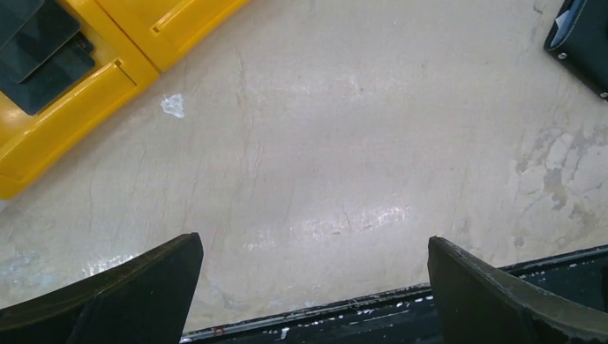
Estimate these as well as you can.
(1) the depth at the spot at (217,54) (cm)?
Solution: It's 28.9 cm away.
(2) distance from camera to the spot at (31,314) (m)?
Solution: I'd estimate 0.075 m.
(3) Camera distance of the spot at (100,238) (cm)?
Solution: 28.5 cm, roughly.
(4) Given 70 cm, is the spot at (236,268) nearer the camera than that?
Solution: yes
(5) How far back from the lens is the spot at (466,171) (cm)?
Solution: About 35.2 cm.
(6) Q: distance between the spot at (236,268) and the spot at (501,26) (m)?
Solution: Approximately 0.323 m.
